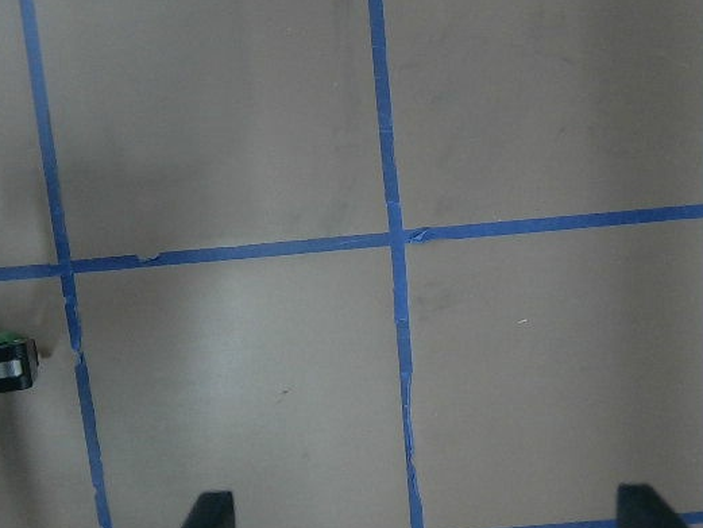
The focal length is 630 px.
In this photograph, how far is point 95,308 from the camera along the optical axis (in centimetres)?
47.0

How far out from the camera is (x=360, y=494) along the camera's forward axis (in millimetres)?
479

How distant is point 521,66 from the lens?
0.44 metres

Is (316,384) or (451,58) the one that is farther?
(316,384)

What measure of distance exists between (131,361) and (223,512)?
1.198 ft

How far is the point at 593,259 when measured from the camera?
45.2cm

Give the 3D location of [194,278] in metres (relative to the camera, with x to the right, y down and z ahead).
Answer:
(-0.115, 0.011, 0.465)

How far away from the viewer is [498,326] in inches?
18.13

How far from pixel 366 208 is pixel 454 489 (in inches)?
8.87

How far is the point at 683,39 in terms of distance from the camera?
43.3 centimetres

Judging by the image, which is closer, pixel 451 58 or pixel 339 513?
pixel 451 58

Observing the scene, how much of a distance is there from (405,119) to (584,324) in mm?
200

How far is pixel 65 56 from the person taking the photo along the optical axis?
0.45 metres

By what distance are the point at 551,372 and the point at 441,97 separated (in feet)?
0.71

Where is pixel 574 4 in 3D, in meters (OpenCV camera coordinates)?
(0.155, -0.180, 0.433)

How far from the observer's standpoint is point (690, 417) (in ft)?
1.52

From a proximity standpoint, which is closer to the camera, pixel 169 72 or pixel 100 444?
pixel 169 72

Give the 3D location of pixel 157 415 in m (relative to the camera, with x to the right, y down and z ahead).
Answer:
(-0.147, 0.115, 0.477)

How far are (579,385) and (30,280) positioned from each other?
41.6 cm

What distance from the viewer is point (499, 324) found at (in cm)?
46.0

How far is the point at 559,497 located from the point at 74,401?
0.38 metres
